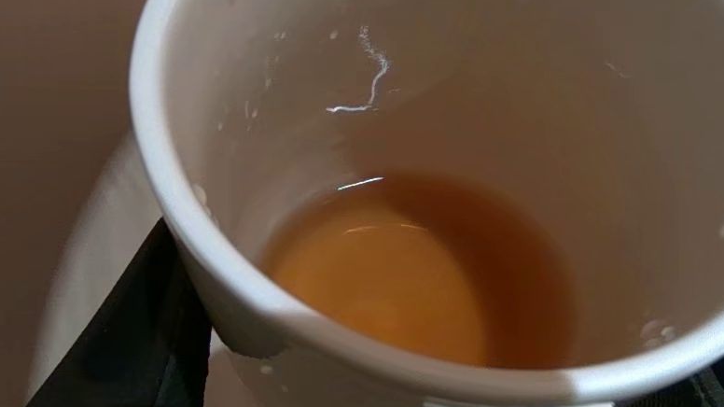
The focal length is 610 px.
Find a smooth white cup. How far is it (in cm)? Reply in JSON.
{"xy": [536, 0], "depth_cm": 12.7}
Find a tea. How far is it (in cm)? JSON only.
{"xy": [445, 249], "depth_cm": 17.0}
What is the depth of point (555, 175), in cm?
14.7
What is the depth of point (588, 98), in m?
0.132
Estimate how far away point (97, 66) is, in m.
0.409
